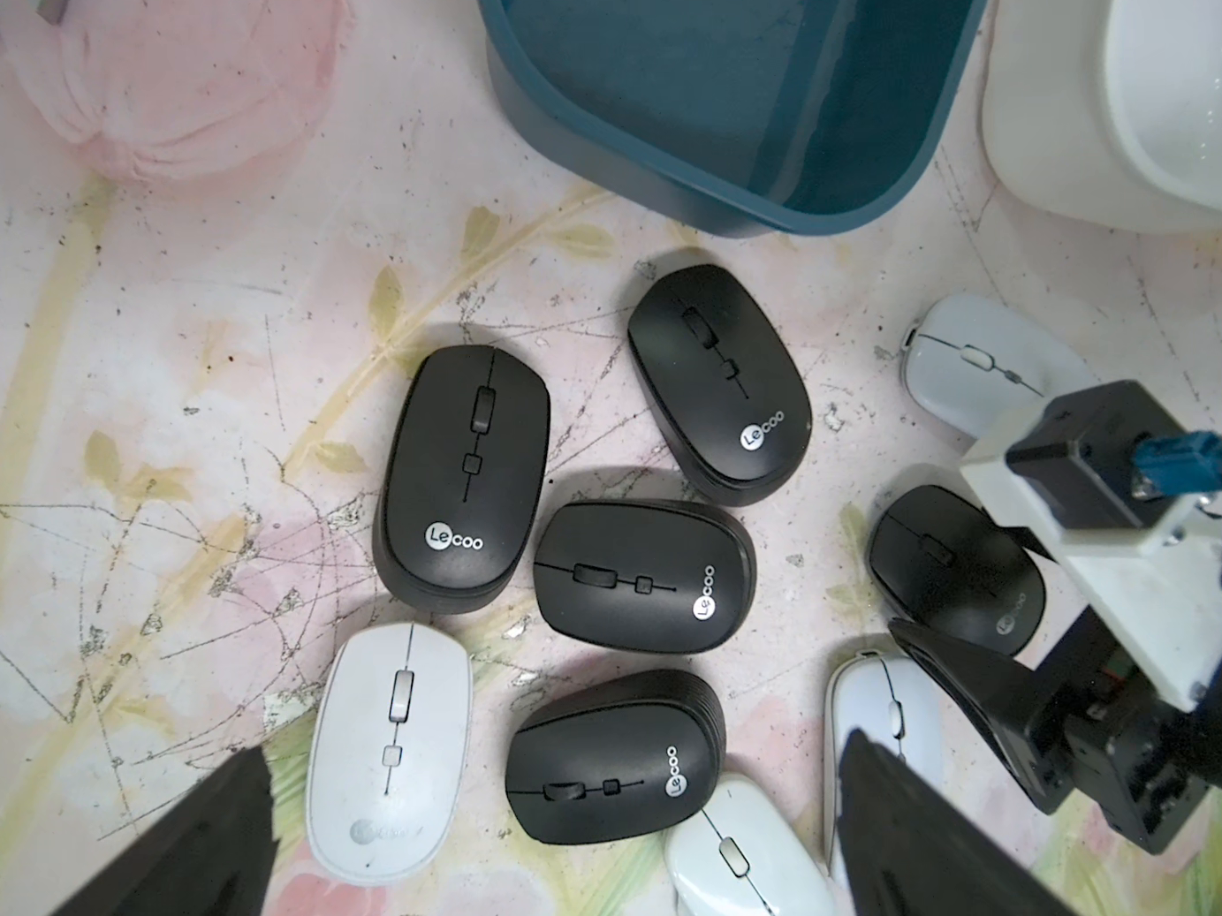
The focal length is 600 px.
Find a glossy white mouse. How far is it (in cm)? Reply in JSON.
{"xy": [986, 362], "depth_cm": 26.6}
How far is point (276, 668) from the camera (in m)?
0.236
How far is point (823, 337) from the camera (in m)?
0.274
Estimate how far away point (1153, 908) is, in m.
0.358
